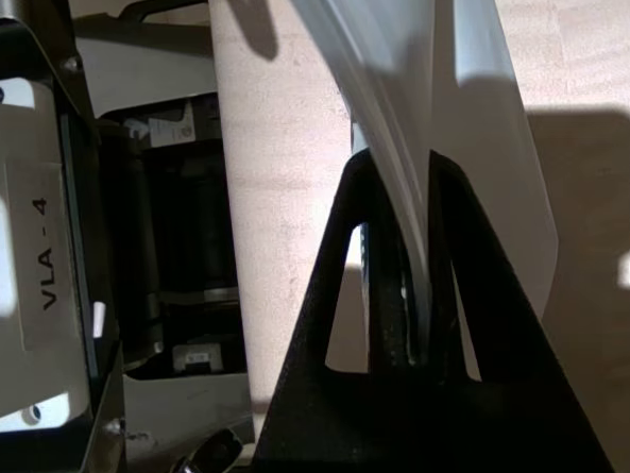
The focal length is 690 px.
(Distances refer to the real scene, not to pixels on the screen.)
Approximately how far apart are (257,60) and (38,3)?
219 mm

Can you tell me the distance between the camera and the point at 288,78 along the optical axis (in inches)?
9.46

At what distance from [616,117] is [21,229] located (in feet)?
0.968

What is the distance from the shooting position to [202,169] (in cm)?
89.1

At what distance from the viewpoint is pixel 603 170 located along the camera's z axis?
0.695ft

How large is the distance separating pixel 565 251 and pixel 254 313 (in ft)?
0.369

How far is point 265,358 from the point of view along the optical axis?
25.4cm

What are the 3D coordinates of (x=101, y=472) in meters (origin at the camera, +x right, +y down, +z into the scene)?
(-0.121, 0.134, 0.406)

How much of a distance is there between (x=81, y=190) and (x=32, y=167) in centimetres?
4.1

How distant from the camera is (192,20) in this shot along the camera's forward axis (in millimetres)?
854

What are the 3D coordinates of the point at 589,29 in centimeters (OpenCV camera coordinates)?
(8.8, -6.6, 21.0)

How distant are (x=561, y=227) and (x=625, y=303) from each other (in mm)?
30

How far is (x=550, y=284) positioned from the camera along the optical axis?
0.217 meters

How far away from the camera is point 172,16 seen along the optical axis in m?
0.862

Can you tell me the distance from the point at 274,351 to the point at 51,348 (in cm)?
18.1

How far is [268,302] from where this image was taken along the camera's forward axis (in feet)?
0.821

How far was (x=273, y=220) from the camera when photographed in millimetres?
246

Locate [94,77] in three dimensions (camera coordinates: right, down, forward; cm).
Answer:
(-27.9, -20.4, 87.0)
